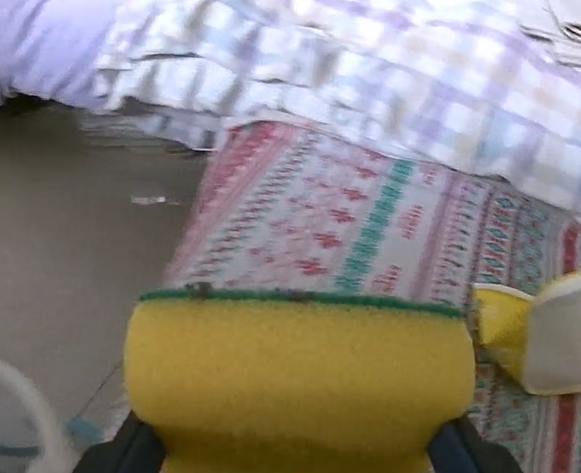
Say how much deeper the surface at 30,198 sits than the surface at 371,270. Measure in centimeters.
48.2
Say how much deeper the surface at 108,386 sits than the surface at 475,188. Measure in centimeters.
17.2
From the viewpoint of this shot, is the surface at 543,68 under 60 cm away? True or false?
true
So how far away from us is the surface at 487,91 in this picture in centimeters?
31.1
What distance is the surface at 429,52 from the camera at in centimeters?
33.0
How distant is the surface at 543,68 from the surface at 108,386 in centimeters?
58.6
If you stretched a string from the surface at 30,198 straight to the surface at 487,91, how long would it be in centimeters?
79.5
